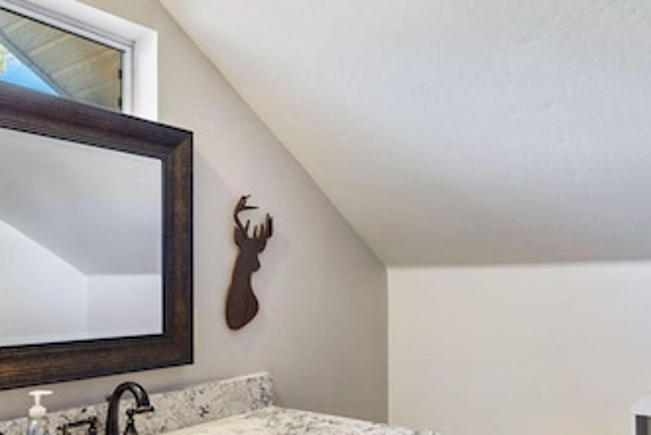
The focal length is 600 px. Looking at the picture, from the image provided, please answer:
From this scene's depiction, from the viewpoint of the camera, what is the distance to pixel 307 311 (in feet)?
6.89

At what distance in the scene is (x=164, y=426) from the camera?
1461 millimetres

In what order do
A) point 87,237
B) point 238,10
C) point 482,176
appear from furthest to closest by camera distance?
point 482,176
point 238,10
point 87,237

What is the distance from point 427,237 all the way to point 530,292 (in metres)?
0.43

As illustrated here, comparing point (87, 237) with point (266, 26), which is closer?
point (87, 237)

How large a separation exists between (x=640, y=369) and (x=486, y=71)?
1201 millimetres

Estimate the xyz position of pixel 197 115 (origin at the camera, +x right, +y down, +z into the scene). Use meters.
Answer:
(-0.37, -0.29, 1.75)

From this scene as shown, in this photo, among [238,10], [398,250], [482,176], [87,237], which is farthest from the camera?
[398,250]

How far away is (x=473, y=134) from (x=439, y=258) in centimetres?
73

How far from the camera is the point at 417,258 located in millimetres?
2478

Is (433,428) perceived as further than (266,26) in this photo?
Yes

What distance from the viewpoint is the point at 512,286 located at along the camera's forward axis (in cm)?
233

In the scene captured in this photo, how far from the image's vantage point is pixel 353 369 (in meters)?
2.32

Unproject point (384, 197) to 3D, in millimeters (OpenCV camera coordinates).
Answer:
(206, -61, 2174)

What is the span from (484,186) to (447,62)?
511mm

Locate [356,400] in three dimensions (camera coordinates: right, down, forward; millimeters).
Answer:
(124, 737, 2331)

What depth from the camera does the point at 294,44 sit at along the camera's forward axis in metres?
1.71

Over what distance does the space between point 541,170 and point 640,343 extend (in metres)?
0.74

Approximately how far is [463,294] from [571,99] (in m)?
0.99

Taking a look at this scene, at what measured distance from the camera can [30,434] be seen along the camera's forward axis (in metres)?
1.12

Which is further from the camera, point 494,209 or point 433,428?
point 433,428

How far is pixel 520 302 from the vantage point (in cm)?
231

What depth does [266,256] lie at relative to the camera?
1.94 m
